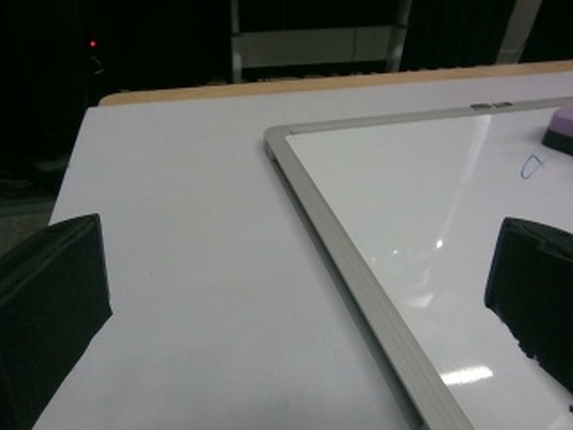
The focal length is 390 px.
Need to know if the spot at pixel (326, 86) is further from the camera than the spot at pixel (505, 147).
yes
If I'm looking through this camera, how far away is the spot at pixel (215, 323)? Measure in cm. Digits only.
19.4
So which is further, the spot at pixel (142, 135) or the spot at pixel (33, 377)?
spot at pixel (142, 135)
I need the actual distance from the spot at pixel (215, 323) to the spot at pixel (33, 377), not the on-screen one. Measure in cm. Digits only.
13.5
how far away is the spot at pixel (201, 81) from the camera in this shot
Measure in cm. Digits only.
185.4
